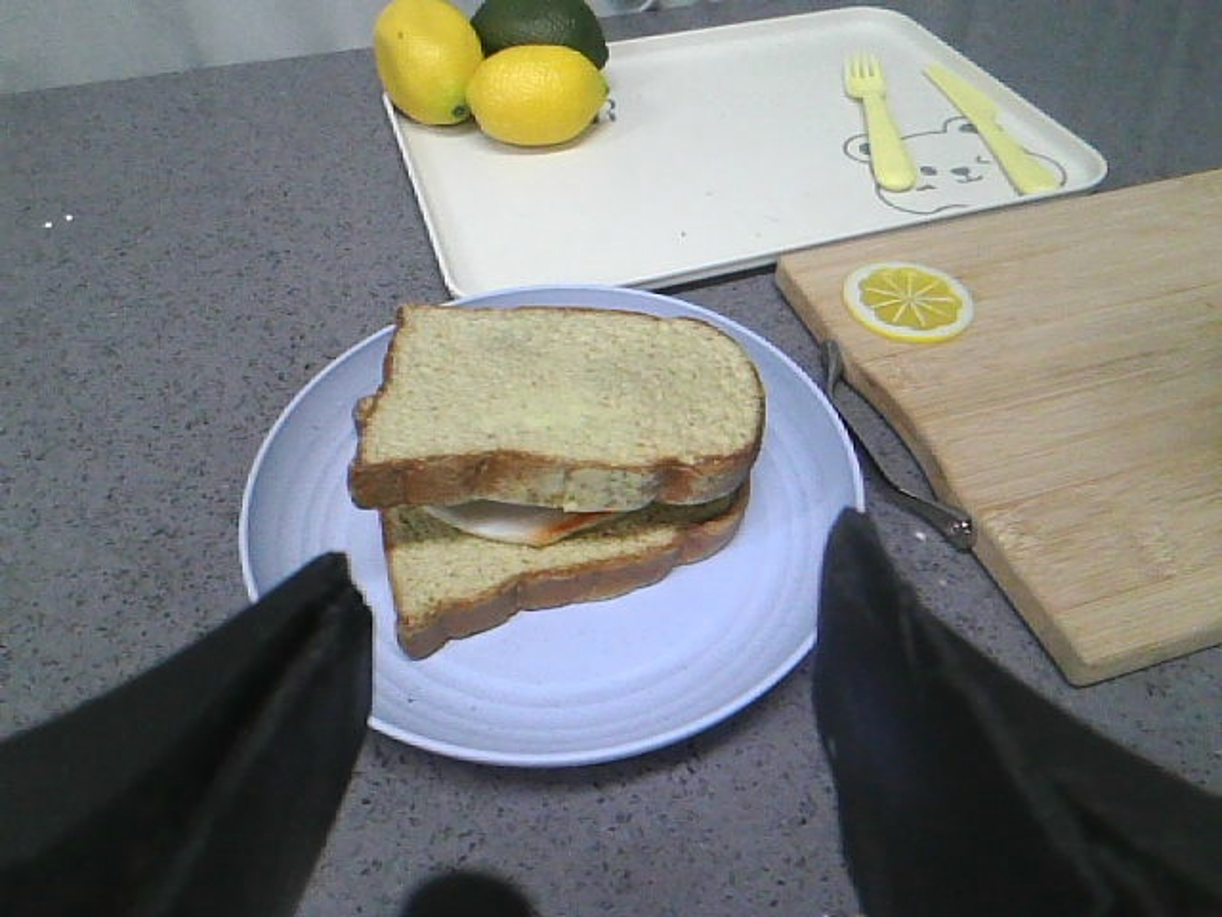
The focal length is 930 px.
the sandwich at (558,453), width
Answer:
0.154 m.
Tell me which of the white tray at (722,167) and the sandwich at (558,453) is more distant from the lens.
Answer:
The white tray.
